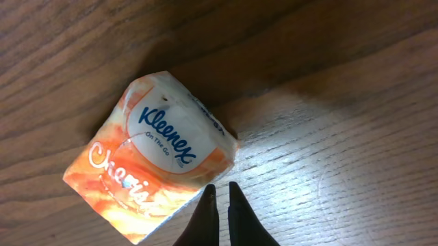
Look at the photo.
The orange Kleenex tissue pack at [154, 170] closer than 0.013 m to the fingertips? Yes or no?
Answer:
No.
